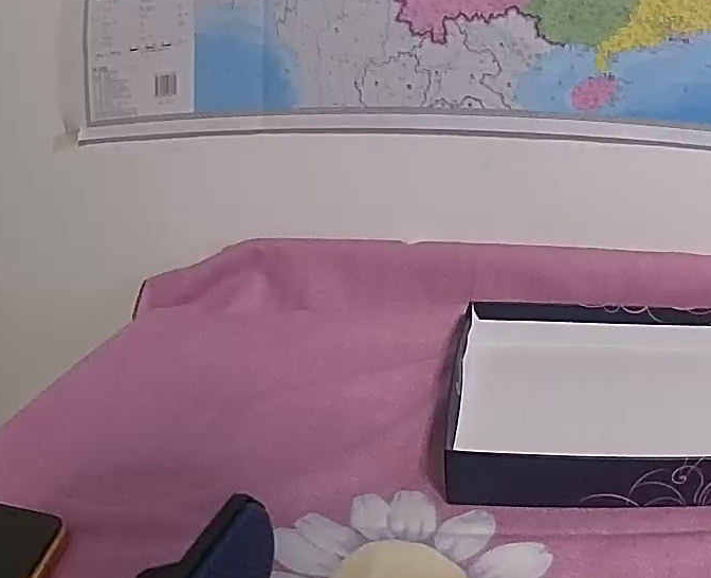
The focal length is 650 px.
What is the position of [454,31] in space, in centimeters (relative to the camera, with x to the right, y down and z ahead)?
(7.2, -21.1, 50.2)

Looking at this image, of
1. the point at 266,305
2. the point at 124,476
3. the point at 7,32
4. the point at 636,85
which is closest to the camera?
the point at 124,476

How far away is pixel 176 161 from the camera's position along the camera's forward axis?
0.612 m

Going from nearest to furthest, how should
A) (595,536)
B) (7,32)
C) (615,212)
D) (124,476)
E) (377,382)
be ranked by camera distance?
(595,536)
(124,476)
(377,382)
(615,212)
(7,32)

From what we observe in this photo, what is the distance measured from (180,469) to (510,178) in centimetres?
35.1

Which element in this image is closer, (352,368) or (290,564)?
(290,564)

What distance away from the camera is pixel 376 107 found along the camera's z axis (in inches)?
21.33

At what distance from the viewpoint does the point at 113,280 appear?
679mm

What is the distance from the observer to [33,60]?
624 mm

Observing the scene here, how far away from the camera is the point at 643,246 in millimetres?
516

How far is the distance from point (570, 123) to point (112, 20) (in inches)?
17.85

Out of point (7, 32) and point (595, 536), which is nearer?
point (595, 536)

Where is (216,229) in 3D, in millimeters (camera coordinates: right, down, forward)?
(-137, -57, 623)

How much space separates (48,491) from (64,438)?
54mm

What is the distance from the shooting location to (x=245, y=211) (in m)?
0.607

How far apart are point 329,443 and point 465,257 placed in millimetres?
238

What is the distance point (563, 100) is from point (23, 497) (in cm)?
47.8

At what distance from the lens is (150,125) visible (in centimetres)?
60.7

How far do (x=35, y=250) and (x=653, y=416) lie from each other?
0.668 meters

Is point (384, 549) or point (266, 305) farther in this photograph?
point (266, 305)

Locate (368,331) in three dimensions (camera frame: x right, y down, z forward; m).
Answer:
(0.010, 0.032, 0.499)

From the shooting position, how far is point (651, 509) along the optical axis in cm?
28.0

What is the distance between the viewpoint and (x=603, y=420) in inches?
14.01
